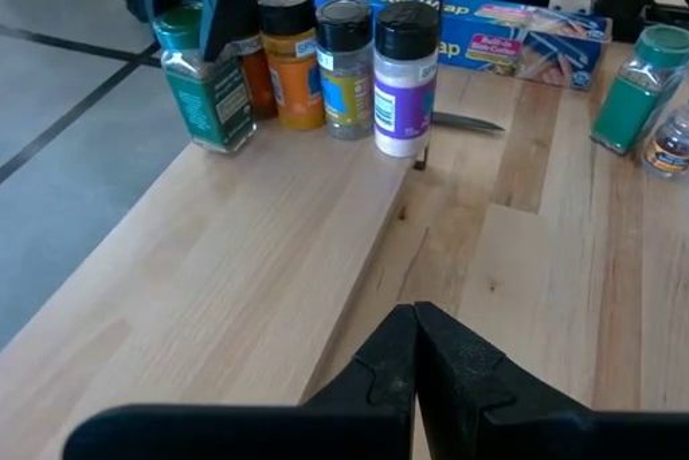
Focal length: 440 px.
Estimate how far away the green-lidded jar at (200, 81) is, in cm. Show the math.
True span ≈ 5.3 cm
Opposite edges: (174, 92), (238, 66)
Span in the image = √((238 − 174)² + (92 − 66)²) = 69 px
Distance = focal length × true span ÷ span in the image = 440 × 5.3 ÷ 69 = 33.8 cm
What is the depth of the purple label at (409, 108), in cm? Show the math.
True span ≈ 4.4 cm
Opposite edges: (375, 108), (431, 108)
Span in the image = 431 − 375 = 56 px
Distance = focal length × true span ÷ span in the image = 440 × 4.4 ÷ 56 = 34.6 cm
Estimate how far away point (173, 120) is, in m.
1.738
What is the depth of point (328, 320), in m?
0.283
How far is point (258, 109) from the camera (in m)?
0.389
